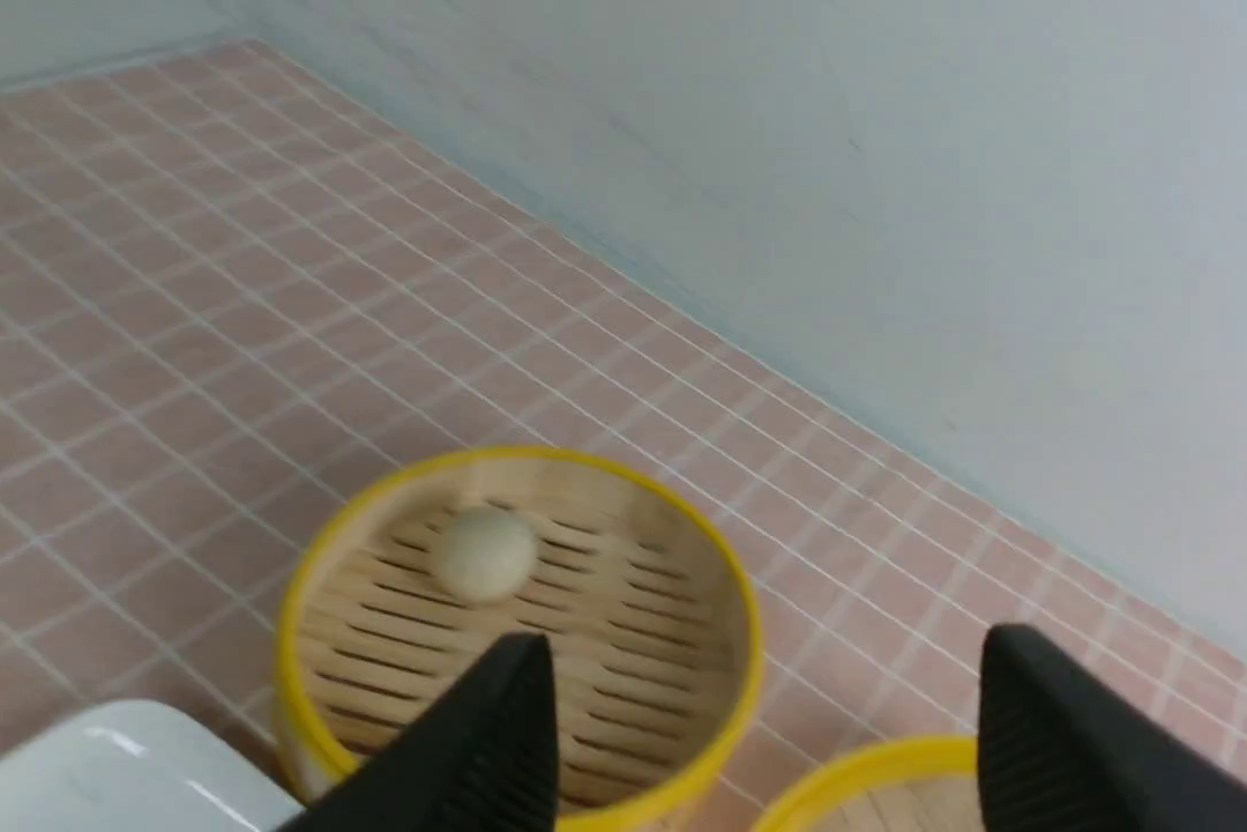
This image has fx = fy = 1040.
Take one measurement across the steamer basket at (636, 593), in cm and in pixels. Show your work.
Real size ≈ 22.5 cm
Opposite edges: (284, 605), (761, 665)
Size in the image = √((761 - 284)² + (665 - 605)²) = 481 px
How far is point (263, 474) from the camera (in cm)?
60.4
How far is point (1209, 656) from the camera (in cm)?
69.5
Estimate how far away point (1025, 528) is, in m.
0.741
